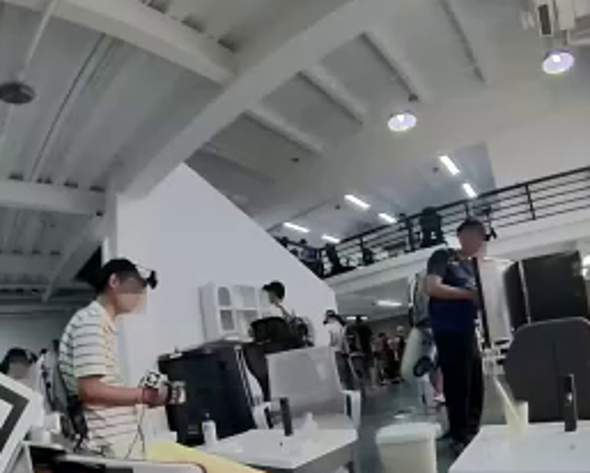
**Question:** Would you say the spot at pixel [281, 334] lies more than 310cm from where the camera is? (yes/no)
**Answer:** no

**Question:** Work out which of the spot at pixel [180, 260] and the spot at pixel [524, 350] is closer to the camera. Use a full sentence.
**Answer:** Measured from the camera, the closer of the spot at pixel [180, 260] and the spot at pixel [524, 350] is the spot at pixel [524, 350].

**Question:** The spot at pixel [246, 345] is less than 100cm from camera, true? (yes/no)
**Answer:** no

